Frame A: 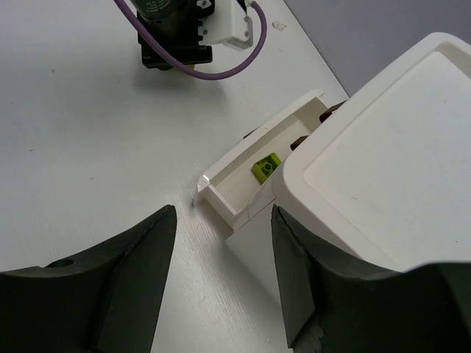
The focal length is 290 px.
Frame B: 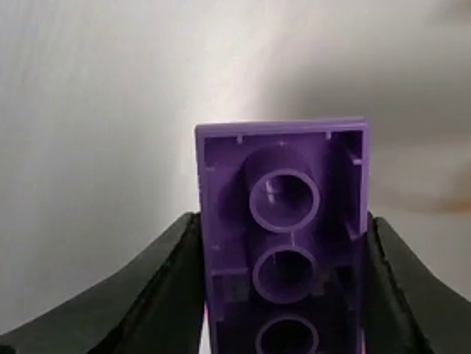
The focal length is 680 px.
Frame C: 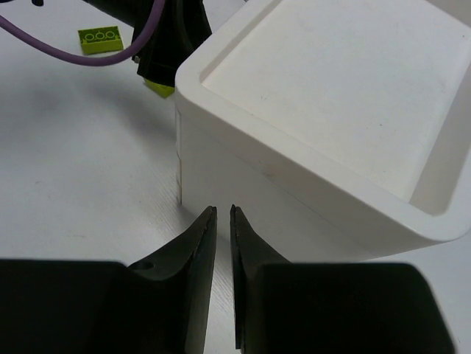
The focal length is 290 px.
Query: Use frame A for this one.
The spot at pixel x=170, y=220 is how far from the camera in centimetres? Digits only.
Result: 13.7
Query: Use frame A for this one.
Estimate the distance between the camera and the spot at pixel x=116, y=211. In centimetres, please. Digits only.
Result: 40.9
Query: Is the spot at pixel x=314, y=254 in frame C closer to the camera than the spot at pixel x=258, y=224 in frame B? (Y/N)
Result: N.
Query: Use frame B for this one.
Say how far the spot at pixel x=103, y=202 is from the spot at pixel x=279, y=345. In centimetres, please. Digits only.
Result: 23.1
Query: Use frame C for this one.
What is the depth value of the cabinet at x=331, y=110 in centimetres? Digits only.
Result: 20.9
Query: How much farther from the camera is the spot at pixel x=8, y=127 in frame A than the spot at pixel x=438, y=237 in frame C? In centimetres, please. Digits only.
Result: 26.2
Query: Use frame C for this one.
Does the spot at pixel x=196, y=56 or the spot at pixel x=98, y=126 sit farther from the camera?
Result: spot at pixel x=98, y=126
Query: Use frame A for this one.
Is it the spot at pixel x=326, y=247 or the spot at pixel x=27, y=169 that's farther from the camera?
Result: spot at pixel x=27, y=169
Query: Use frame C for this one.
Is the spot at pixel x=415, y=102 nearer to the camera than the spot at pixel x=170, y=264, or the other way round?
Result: spot at pixel x=170, y=264
